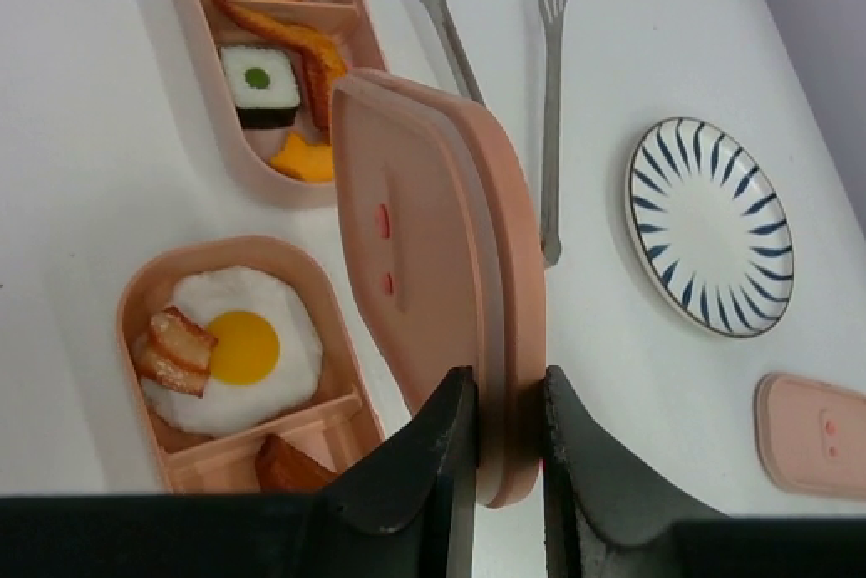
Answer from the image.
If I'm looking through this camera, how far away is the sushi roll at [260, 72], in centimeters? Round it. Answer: 37 cm
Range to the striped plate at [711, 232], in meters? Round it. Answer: 0.58 m
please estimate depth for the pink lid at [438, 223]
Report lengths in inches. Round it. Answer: 6 in
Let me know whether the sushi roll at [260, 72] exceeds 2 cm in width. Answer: yep
